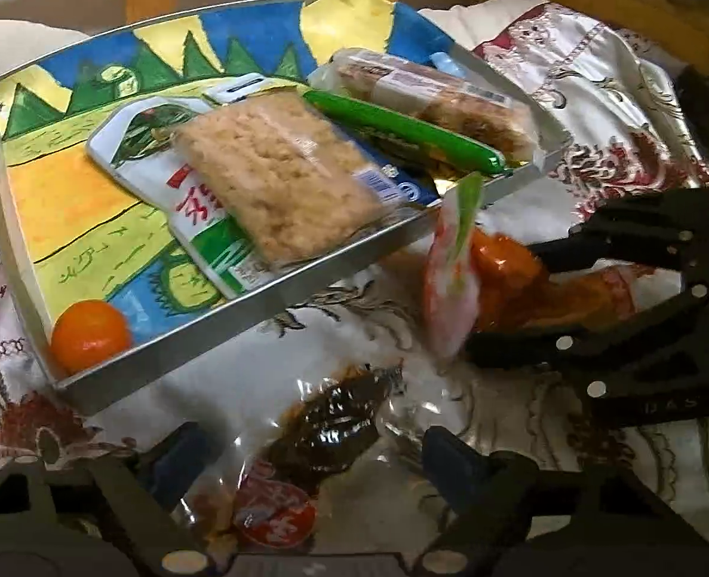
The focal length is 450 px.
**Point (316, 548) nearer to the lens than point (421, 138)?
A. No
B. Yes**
B.

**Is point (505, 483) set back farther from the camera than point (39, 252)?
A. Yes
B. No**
B.

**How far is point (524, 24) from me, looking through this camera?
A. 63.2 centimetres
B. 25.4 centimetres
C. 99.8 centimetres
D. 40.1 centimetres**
D.

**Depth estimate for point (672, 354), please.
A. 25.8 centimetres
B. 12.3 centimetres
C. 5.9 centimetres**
B.

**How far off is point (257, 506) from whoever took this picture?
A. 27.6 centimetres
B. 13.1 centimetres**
B.

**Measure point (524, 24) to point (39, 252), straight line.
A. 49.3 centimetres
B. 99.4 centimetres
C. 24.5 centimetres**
A.

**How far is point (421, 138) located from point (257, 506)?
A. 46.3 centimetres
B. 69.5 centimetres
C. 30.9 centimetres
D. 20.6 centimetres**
D.

